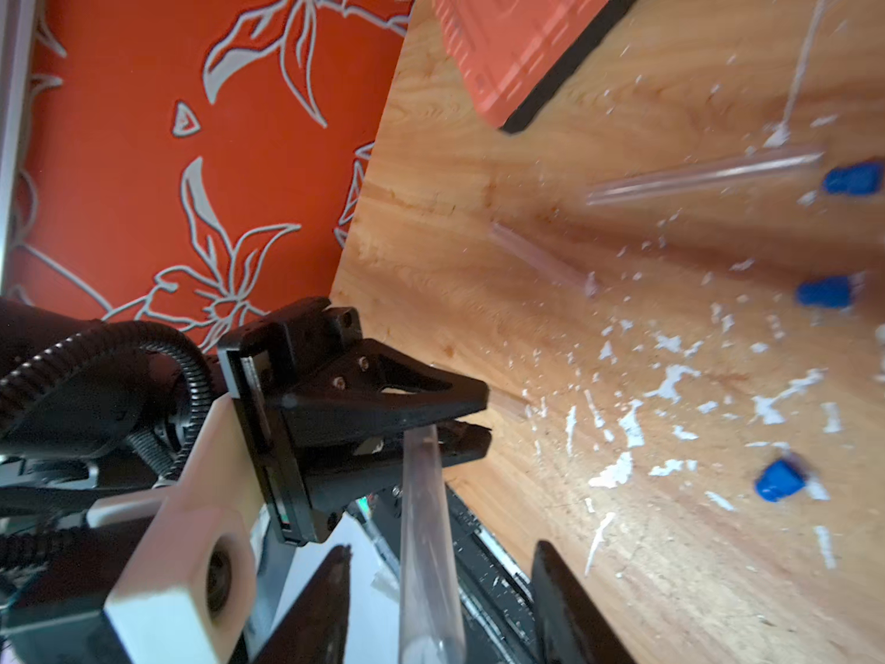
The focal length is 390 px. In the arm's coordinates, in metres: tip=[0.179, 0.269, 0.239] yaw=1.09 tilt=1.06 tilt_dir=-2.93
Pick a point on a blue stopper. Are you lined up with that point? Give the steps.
Blue stopper: at (779, 482)
Spot straight below the gripper: (723, 502)
Gap right in the picture: about 0.031 m
Gap up in the picture: about 0.012 m
Picture right, in the arm's axes = (cos(yaw), sin(yaw)) = (cos(1.09), sin(1.09)) = (0.462, 0.887)
Picture up, in the arm's axes = (-sin(yaw), cos(yaw)) = (-0.887, 0.462)
Move = gap right * picture right + gap up * picture up = 0.031 * (0.462, 0.887) + 0.012 * (-0.887, 0.462) = (0.004, 0.033) m
New position = tip + move = (0.179, 0.269) + (0.004, 0.033) = (0.183, 0.302) m
Distance to move = sqrt(0.004^2 + 0.033^2) = 0.033 m
Lined up (within 0.02 m)? 0.033 >= 0.02, so no
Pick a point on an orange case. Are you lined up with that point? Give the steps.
Orange case: at (519, 45)
Spot straight below the gripper: (723, 502)
Gap right in the picture: about -0.084 m
Gap up in the picture: about 0.358 m
Picture right, in the arm's axes = (cos(yaw), sin(yaw)) = (cos(1.09), sin(1.09)) = (0.462, 0.887)
Picture up, in the arm's axes = (-sin(yaw), cos(yaw)) = (-0.887, 0.462)
Move = gap right * picture right + gap up * picture up = -0.084 * (0.462, 0.887) + 0.358 * (-0.887, 0.462) = (-0.356, 0.091) m
New position = tip + move = (0.179, 0.269) + (-0.356, 0.091) = (-0.177, 0.360) m
Distance to move = sqrt((-0.356)^2 + 0.091^2) = 0.367 m
Lined up (within 0.02 m)? 0.367 >= 0.02, so no
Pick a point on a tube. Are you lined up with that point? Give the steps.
Tube: at (772, 161)
Spot straight below the gripper: (723, 502)
Gap right in the picture: about 0.056 m
Gap up in the picture: about 0.191 m
Picture right, in the arm's axes = (cos(yaw), sin(yaw)) = (cos(1.09), sin(1.09)) = (0.462, 0.887)
Picture up, in the arm's axes = (-sin(yaw), cos(yaw)) = (-0.887, 0.462)
Move = gap right * picture right + gap up * picture up = 0.056 * (0.462, 0.887) + 0.191 * (-0.887, 0.462) = (-0.144, 0.138) m
New position = tip + move = (0.179, 0.269) + (-0.144, 0.138) = (0.035, 0.407) m
Distance to move = sqrt((-0.144)^2 + 0.138^2) = 0.199 m
Lined up (within 0.02 m)? 0.199 >= 0.02, so no
